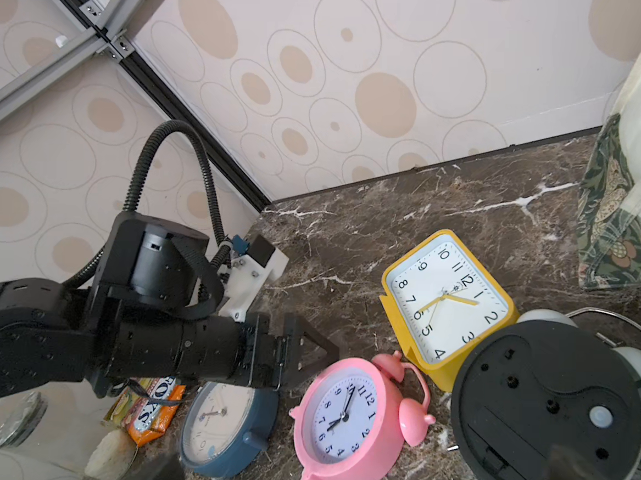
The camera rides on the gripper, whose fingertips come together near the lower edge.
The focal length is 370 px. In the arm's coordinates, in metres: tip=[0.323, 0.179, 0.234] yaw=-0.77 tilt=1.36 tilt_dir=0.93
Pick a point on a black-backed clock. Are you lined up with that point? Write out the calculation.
Black-backed clock: at (545, 407)
Where the gripper would land if lowered straight down: below the image
Error right in the image ~ 0.035 m
Error up in the image ~ 0.086 m
Image right, in the arm's axes = (cos(yaw), sin(yaw)) = (cos(-0.77), sin(-0.77)) = (0.718, -0.696)
Image up, in the arm's axes = (-sin(yaw), cos(yaw)) = (0.696, 0.718)
Move = error right * image right + error up * image up = 0.035 * (0.718, -0.696) + 0.086 * (0.696, 0.718) = (0.085, 0.037) m
Target = tip + move = (0.323, 0.179) + (0.085, 0.037) = (0.408, 0.216) m
Distance to move = sqrt(0.085**2 + 0.037**2) = 0.093 m
Lined up (within 0.02 m)? 0.093 >= 0.02, so no
